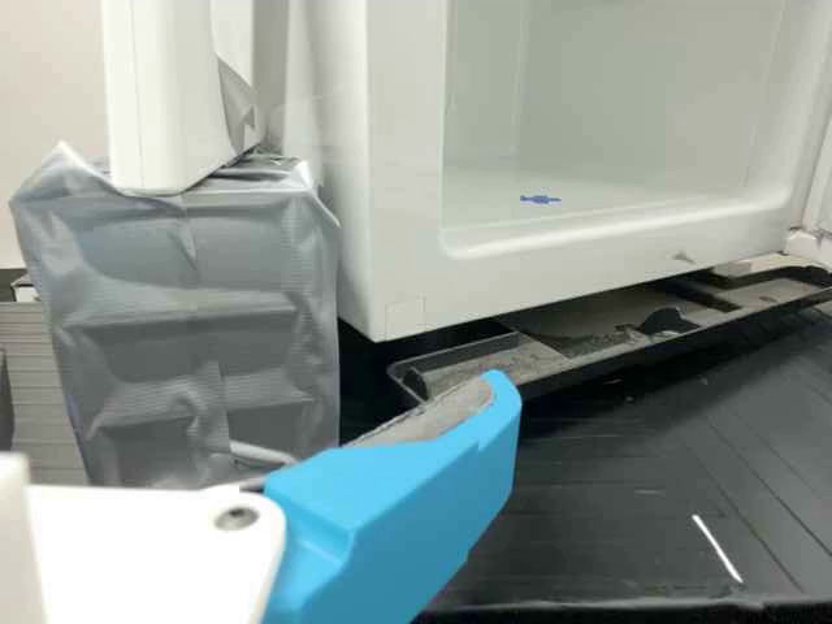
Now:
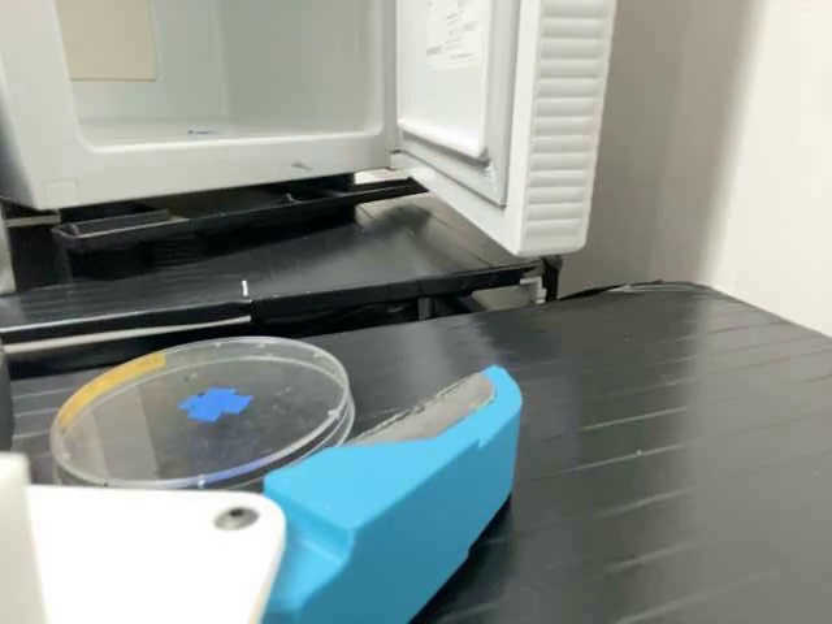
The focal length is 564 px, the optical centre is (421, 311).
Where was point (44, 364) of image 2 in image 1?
out of view
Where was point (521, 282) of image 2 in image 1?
out of view
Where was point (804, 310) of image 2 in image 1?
out of view
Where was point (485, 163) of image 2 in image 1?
out of view
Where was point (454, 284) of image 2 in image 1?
out of view
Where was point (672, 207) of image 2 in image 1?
out of view
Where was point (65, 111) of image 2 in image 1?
[429, 201]
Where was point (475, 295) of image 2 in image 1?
out of view
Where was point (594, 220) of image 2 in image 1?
out of view
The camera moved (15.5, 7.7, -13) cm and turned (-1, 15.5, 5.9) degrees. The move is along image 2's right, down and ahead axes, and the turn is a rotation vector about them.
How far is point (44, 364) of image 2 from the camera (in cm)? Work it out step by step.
Match in image 1: out of view, so can't triangulate
Depth by eye ≈ 29.7 cm
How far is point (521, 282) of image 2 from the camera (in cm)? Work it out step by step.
Match in image 1: out of view, so can't triangulate
Depth by eye ≈ 35.8 cm
